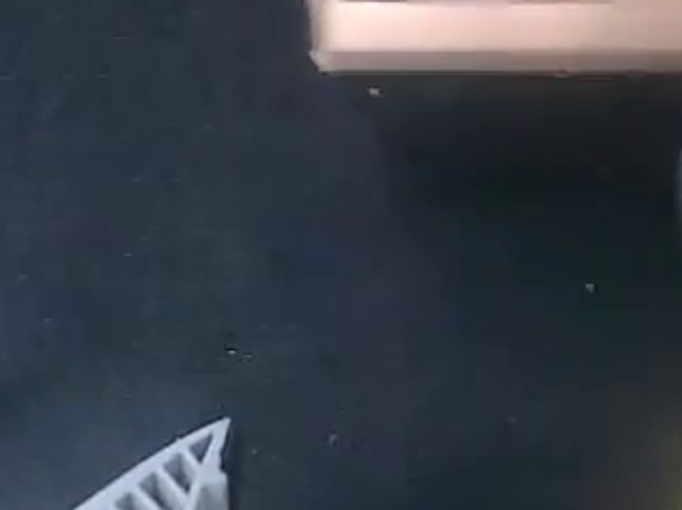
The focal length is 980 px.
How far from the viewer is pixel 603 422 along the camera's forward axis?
212 millimetres

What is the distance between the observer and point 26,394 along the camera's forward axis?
0.208m

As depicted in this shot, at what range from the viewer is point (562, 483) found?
0.212 meters

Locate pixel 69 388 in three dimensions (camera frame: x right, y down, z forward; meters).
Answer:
(-0.058, 0.029, 0.208)

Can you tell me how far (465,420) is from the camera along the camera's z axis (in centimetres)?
21.1

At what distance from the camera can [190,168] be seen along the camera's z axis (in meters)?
0.207

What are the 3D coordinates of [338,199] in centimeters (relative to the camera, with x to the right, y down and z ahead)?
(0.0, -1.2, 20.7)

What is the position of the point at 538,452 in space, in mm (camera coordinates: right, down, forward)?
(43, 43, 212)

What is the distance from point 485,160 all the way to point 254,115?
0.163 ft

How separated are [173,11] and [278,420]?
0.088 meters

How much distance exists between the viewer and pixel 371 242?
208 millimetres

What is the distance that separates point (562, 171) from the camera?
209 mm

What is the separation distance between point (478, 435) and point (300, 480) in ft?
0.132

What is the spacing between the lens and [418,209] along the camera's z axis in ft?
0.684

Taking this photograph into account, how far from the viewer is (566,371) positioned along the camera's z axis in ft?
0.692

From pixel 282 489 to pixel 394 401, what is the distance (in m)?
0.031

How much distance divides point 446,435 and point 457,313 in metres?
0.027
